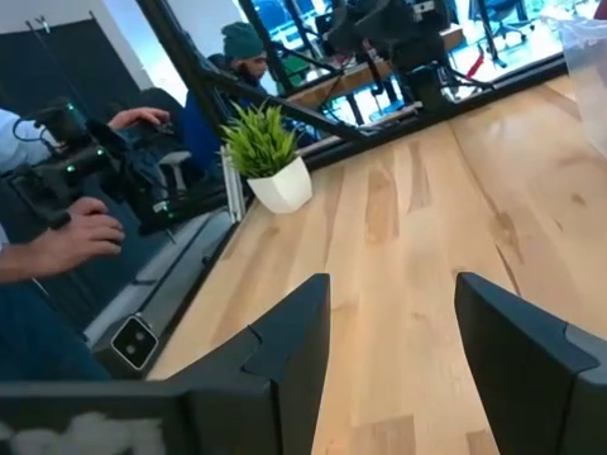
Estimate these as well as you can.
depth reading for the plant:
59.2 centimeters
the plant_width:
10.4 centimeters
